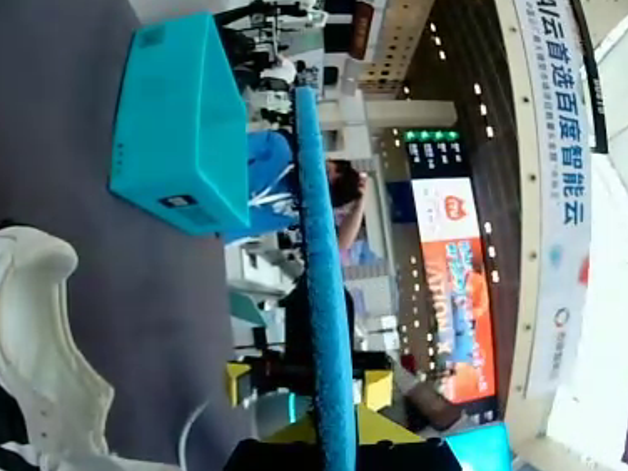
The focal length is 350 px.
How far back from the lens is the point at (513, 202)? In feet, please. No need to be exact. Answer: 17
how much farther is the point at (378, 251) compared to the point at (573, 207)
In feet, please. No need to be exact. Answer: 6
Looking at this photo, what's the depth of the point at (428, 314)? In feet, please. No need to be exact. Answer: 19
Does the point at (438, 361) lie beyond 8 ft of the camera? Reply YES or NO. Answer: YES.
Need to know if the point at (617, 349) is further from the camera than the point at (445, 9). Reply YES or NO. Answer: NO.
